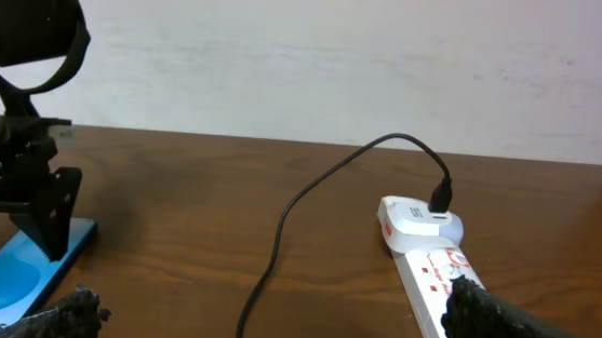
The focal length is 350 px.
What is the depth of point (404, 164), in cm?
55.3
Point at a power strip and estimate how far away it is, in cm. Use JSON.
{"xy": [423, 233], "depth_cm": 32.1}
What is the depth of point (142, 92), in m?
0.591
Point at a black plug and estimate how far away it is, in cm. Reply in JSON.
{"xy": [442, 194], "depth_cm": 32.6}
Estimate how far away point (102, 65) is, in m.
0.574
